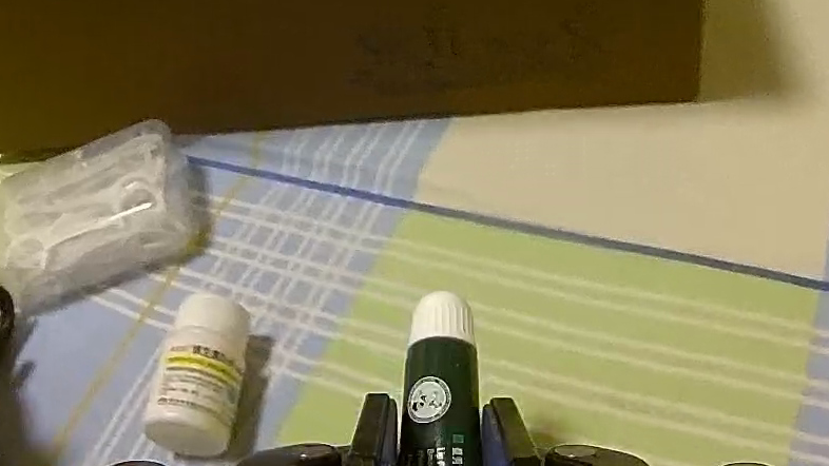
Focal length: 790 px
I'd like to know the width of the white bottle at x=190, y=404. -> About 2.6 cm.
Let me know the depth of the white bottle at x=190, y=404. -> About 21.7 cm.
